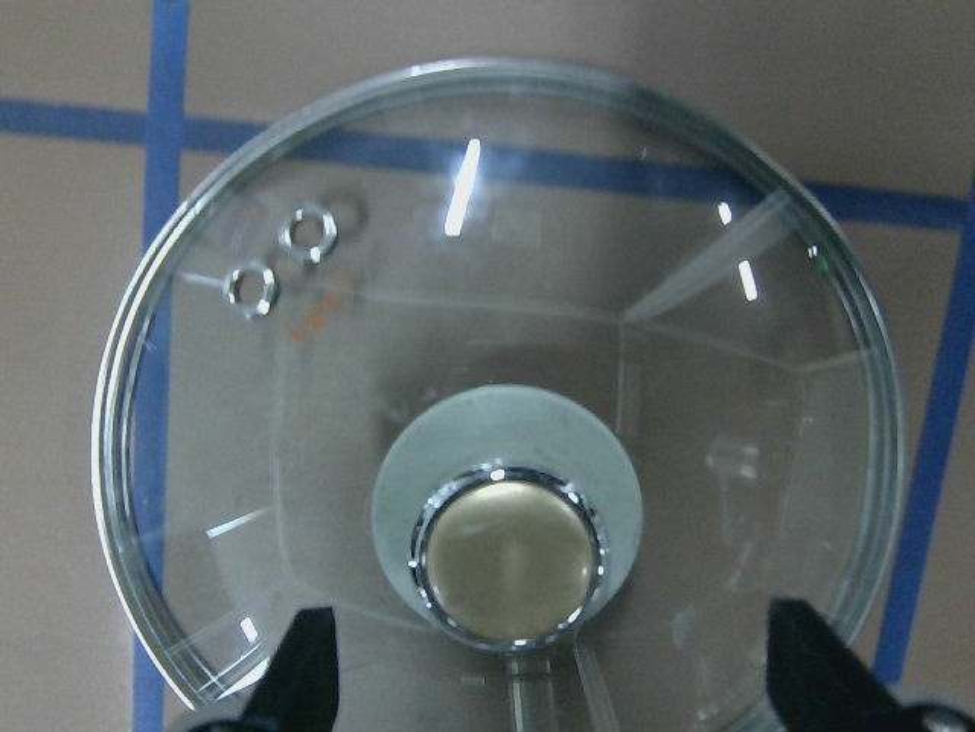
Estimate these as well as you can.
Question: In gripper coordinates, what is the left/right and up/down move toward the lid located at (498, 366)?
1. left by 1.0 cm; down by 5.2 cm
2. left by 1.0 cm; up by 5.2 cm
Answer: 2. left by 1.0 cm; up by 5.2 cm

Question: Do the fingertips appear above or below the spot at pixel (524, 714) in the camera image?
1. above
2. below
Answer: 1. above

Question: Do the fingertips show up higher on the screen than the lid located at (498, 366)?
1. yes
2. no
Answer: 2. no

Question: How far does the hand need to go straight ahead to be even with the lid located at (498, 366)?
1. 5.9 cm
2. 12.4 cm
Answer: 1. 5.9 cm

